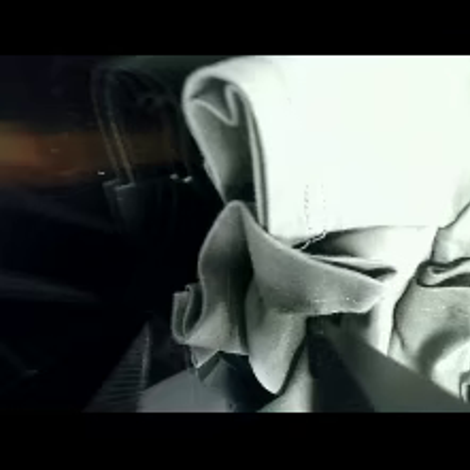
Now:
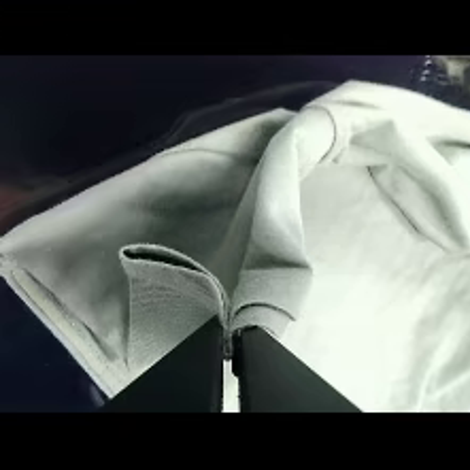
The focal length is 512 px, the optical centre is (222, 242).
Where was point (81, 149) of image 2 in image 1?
out of view
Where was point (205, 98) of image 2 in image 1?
out of view
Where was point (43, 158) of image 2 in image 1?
out of view
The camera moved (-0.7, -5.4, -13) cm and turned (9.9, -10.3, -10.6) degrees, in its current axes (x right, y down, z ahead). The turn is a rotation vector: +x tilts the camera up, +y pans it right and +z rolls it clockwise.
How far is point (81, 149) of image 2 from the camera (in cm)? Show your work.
Match in image 1: out of view, so can't triangulate
Estimated depth ≈ 21.6 cm
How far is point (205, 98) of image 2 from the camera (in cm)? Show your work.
Match in image 1: out of view, so can't triangulate
Estimated depth ≈ 24.0 cm
